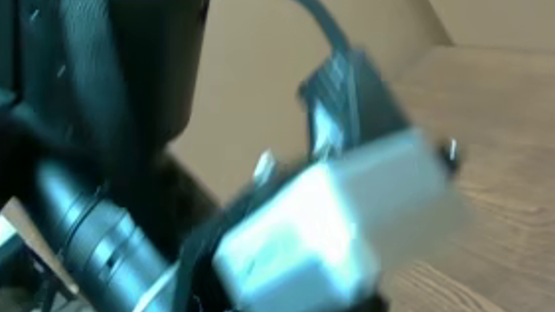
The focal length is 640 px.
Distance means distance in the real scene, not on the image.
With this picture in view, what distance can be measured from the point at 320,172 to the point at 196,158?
3.138 feet

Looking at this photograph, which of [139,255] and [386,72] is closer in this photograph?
[139,255]

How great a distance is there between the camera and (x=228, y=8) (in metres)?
1.043

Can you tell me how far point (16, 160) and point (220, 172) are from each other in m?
0.865

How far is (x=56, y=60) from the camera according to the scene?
0.174 m

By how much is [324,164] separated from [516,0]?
0.889m

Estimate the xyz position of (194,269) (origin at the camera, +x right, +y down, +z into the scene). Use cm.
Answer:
(-2.0, 2.7, 15.5)

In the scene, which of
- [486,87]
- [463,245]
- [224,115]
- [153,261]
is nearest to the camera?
[153,261]

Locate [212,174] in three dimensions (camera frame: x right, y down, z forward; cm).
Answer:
(-11.1, 3.0, 108.3)

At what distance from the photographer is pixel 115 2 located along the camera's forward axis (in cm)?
16.1

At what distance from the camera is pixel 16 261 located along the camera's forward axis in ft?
10.801

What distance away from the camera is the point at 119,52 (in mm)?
170

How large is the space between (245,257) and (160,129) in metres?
0.073

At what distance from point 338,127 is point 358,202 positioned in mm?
22

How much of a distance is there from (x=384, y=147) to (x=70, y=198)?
0.392 feet

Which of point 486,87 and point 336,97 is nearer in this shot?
point 336,97

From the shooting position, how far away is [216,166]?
3.545ft

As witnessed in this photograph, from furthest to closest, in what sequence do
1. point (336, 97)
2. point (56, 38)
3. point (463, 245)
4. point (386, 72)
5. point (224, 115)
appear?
point (386, 72)
point (224, 115)
point (463, 245)
point (56, 38)
point (336, 97)

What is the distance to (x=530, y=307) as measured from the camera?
2.035 ft

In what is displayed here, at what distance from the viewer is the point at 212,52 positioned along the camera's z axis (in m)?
1.047

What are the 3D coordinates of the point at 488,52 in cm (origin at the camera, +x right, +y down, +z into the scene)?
(34.0, -16.9, 104.1)

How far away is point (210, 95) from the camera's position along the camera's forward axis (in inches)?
41.71

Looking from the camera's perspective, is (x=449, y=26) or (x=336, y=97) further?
(x=449, y=26)
